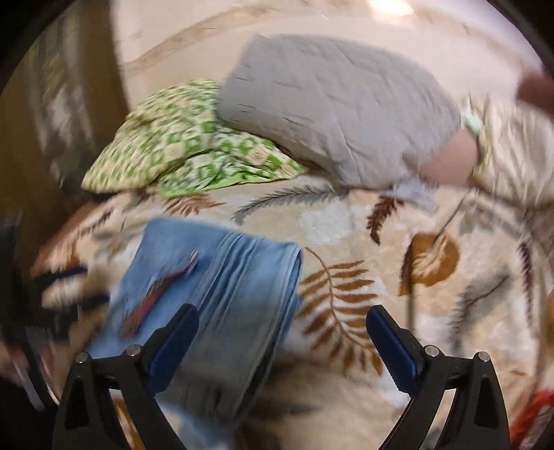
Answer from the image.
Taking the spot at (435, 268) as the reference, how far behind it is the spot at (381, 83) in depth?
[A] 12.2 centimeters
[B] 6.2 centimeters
B

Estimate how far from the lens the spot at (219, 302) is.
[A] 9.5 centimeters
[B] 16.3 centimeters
B

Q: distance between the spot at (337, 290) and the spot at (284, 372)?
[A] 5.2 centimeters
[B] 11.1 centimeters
B

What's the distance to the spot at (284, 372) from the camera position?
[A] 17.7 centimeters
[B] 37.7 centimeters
A

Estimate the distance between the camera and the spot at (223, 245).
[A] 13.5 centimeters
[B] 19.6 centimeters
B

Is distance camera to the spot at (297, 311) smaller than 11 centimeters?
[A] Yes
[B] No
B

